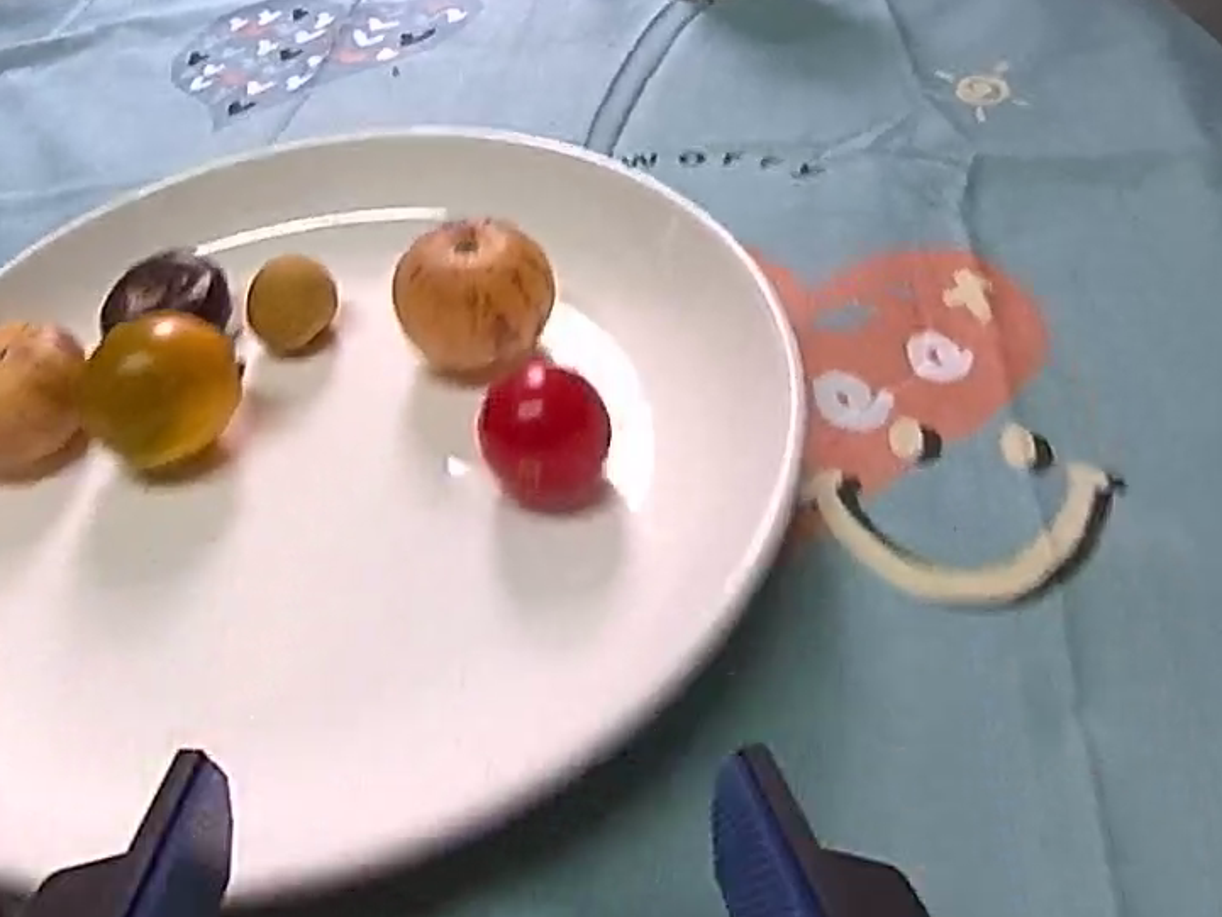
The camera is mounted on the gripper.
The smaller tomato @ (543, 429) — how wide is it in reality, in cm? Something like 3.0 centimetres.
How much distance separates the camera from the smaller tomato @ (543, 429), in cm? Around 22.5 centimetres.
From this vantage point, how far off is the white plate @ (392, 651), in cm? I'd say 21.9 centimetres.
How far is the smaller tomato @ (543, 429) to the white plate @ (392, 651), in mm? It comes to 58 millimetres.
